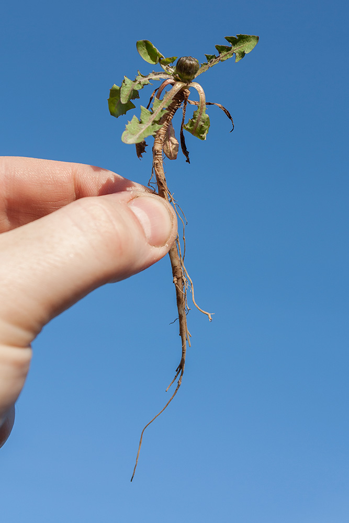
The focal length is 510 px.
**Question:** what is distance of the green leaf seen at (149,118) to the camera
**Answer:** Around 12.3 cm.

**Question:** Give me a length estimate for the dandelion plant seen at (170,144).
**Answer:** It comes to about 10.9 cm.

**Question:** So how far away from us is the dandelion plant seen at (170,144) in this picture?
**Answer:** Maybe 13.9 cm.

